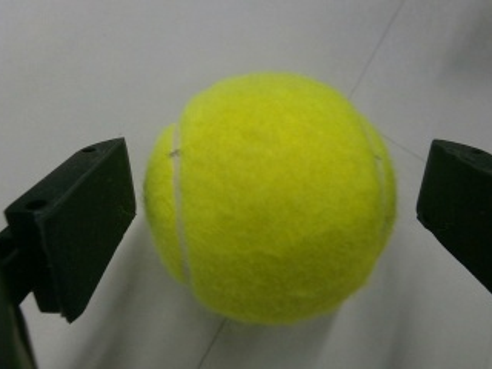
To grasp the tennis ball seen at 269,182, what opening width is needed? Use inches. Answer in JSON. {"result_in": 2.2}
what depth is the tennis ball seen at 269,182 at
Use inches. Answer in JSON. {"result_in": 2.5}
